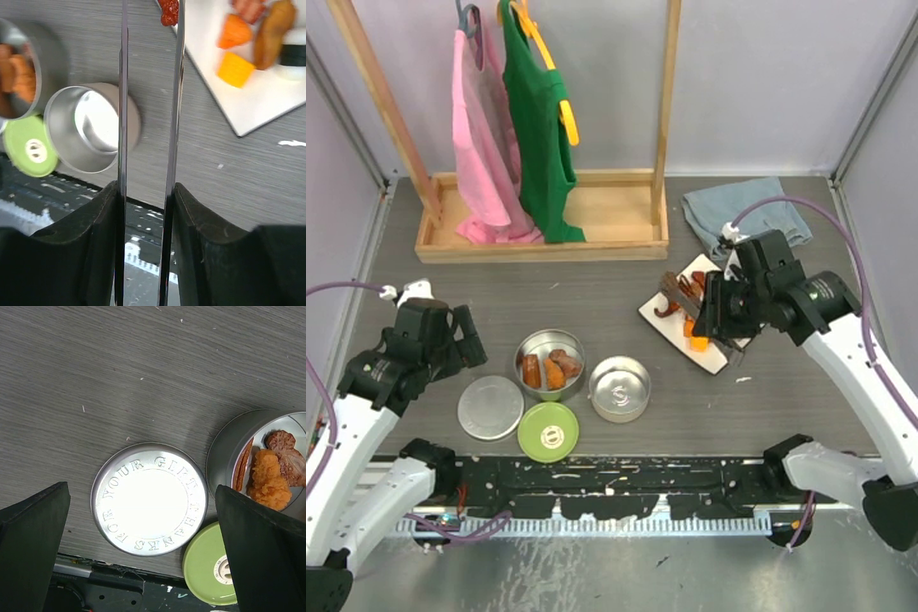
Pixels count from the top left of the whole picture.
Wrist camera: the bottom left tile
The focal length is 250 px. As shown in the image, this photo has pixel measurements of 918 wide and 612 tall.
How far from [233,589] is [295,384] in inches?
10.41

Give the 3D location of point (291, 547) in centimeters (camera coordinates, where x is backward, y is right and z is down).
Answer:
(-7.5, 4.1, 2.6)

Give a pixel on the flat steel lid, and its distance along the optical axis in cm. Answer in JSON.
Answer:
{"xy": [149, 497], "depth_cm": 27.4}

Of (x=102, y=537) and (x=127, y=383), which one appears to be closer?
(x=127, y=383)

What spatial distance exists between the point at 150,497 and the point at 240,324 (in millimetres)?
210

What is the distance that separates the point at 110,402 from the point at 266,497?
0.198m

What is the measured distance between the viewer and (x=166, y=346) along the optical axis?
0.259 meters

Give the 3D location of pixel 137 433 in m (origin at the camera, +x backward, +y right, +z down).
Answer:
(-0.271, -0.017, -0.028)

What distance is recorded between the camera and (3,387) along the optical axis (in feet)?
0.785

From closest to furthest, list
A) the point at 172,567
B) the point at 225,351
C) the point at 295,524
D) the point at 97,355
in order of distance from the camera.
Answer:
the point at 295,524, the point at 97,355, the point at 225,351, the point at 172,567

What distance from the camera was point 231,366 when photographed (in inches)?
10.84

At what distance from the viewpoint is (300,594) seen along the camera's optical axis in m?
0.072

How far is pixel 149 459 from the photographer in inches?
10.44

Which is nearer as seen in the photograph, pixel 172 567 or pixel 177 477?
pixel 177 477

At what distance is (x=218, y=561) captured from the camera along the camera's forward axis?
1.014 feet

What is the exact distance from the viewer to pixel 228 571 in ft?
1.029

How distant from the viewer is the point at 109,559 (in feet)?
0.968

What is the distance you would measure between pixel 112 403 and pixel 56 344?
0.258ft
